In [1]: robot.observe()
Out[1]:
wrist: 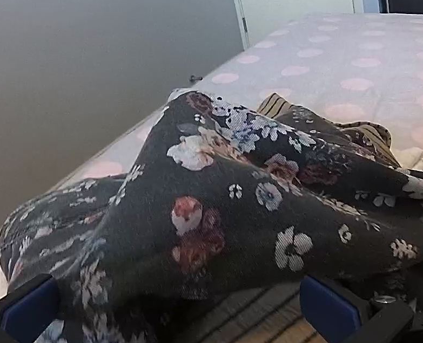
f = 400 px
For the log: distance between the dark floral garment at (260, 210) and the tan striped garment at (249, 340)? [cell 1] Best guess: 63 mm.
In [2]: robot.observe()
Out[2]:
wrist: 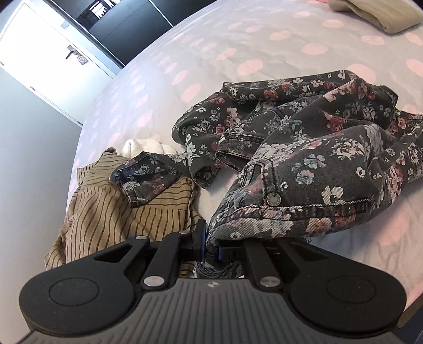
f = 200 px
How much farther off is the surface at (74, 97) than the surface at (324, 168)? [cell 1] Looks like 1270 mm.
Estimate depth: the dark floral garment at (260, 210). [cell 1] It's 157 mm away.
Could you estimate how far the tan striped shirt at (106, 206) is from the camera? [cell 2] Roughly 243 mm from the viewpoint.
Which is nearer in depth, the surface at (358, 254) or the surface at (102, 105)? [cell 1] The surface at (358, 254), I think.
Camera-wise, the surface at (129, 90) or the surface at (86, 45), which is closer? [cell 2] Should be the surface at (129, 90).
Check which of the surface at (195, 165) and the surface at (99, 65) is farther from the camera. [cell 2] The surface at (99, 65) is farther.
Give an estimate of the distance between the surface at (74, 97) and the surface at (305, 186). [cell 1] Straight line: 1420 mm.
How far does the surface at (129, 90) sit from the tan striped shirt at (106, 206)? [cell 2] I get 764 mm.
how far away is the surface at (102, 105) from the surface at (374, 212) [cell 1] My estimate is 1515 mm.
